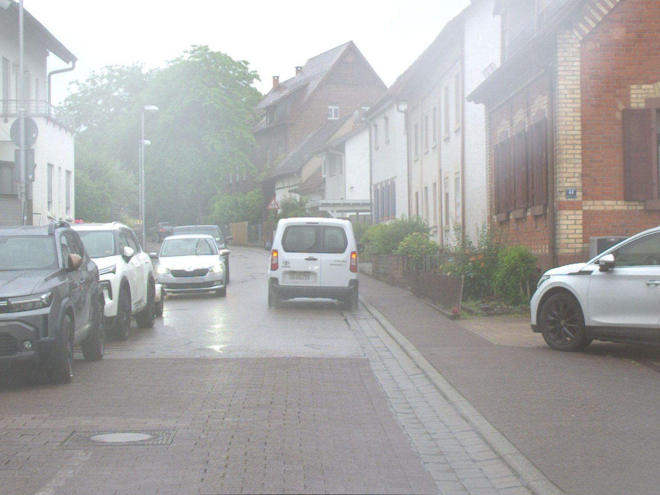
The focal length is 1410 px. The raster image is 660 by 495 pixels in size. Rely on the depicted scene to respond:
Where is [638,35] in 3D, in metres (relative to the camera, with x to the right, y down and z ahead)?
(5.19, -3.54, 23.87)

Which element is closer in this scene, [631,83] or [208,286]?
[631,83]

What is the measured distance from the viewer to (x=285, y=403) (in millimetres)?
12805

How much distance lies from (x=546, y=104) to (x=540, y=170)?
1.41 m

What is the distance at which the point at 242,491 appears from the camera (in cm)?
843

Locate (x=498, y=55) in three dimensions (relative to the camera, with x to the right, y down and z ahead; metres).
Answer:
(4.34, -4.93, 36.55)

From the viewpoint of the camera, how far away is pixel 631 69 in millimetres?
23852

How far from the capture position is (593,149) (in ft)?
78.1

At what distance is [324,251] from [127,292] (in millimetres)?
8181

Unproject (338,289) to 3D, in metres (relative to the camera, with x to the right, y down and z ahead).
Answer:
(0.16, 0.80, 26.89)

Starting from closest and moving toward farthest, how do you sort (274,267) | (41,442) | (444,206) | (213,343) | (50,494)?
(50,494) → (41,442) → (213,343) → (274,267) → (444,206)

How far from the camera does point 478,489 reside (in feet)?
28.3

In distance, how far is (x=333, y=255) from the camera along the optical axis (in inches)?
1060

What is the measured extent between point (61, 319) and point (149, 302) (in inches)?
296

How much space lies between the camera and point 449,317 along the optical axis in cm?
2470

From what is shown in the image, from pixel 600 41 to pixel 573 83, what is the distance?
0.85m

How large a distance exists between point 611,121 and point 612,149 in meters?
0.48

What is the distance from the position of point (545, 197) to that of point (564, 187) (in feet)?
7.92

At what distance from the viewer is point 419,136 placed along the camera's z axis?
59916 millimetres

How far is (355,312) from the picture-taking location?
1089 inches

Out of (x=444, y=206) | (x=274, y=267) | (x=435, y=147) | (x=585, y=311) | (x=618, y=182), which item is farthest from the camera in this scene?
(x=435, y=147)

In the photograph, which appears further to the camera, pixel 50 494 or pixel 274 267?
pixel 274 267

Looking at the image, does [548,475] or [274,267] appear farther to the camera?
[274,267]
